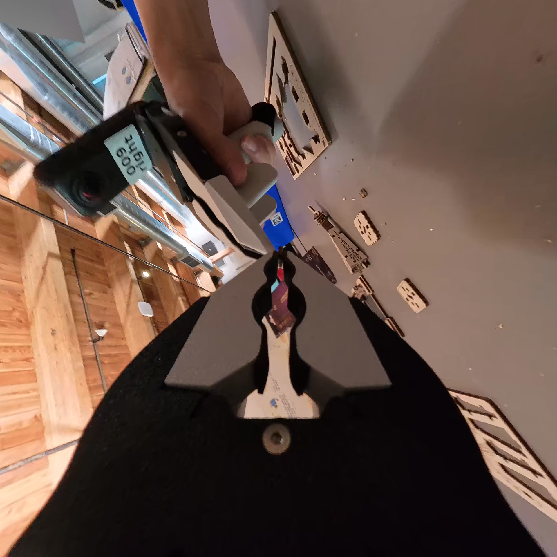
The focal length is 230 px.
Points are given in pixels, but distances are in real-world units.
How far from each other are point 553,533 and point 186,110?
431 mm

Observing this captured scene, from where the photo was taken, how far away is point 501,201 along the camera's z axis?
0.279ft

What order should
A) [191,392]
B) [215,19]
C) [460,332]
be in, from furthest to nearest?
[215,19]
[460,332]
[191,392]

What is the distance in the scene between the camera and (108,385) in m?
2.976

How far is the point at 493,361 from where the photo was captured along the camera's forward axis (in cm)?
14.0

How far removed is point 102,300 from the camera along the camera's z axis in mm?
3645

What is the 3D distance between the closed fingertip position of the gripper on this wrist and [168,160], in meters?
0.116

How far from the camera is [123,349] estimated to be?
3.513 m

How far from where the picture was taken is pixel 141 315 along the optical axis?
12.194ft

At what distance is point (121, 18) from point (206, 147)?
756.6cm

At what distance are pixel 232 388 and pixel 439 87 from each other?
4.87 inches

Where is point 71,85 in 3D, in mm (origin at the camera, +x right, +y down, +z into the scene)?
(-4289, -3989, 4836)

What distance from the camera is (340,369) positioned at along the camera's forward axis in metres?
0.069

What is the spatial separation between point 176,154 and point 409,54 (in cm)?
14.2

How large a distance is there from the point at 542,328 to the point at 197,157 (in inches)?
7.84

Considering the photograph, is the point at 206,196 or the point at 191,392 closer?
the point at 191,392

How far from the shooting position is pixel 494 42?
6.4 cm

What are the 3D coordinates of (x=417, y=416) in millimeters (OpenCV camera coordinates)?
(34, 34, 58)

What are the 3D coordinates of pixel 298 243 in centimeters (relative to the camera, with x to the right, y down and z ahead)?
(6.3, -11.1, 73.5)

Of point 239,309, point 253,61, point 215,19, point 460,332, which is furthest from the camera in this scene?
point 215,19

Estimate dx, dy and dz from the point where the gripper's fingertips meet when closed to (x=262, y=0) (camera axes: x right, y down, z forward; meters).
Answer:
(-0.012, -0.181, 0.012)

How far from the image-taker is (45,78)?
4.341 m

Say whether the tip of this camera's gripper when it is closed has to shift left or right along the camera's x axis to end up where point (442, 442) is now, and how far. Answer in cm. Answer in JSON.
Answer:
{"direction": "right", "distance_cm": 3.7}

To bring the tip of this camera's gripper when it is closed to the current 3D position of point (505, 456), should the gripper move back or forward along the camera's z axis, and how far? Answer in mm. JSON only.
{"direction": "forward", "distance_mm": 38}

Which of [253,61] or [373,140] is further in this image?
[253,61]

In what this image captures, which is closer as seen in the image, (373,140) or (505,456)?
(373,140)

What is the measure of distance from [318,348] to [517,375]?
131mm
